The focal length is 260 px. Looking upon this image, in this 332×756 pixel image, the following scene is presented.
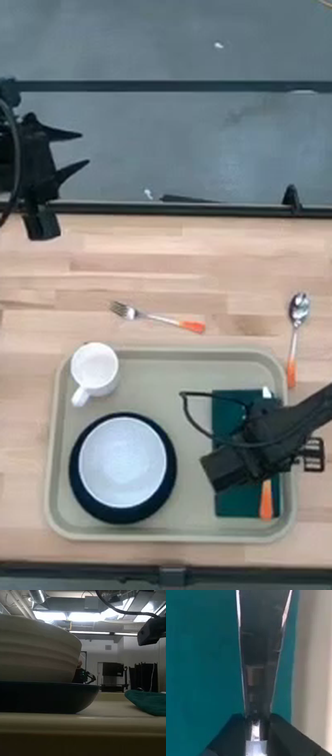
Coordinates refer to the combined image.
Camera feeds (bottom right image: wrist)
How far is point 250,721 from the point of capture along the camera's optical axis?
8.9cm

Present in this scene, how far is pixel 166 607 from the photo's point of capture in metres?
0.12

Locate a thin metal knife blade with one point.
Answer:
(260, 624)

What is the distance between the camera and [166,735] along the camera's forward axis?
0.14 m

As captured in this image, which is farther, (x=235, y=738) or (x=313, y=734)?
(x=313, y=734)

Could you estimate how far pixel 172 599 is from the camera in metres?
0.12

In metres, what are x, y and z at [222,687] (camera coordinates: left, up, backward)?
(0.014, -0.008, -0.134)

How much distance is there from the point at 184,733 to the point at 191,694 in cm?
2.3

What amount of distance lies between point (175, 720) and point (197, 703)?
0.050 feet

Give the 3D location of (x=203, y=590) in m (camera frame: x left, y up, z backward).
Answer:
(0.021, 0.038, -0.118)

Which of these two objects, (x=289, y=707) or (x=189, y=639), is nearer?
(x=189, y=639)

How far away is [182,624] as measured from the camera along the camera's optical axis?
0.394ft

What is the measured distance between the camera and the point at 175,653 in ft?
0.41

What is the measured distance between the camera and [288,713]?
0.14 m

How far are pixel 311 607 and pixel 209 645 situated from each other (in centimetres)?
5.2

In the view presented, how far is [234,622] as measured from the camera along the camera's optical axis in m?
0.12

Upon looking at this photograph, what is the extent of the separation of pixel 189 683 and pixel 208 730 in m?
0.03

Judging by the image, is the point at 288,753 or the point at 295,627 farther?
the point at 295,627
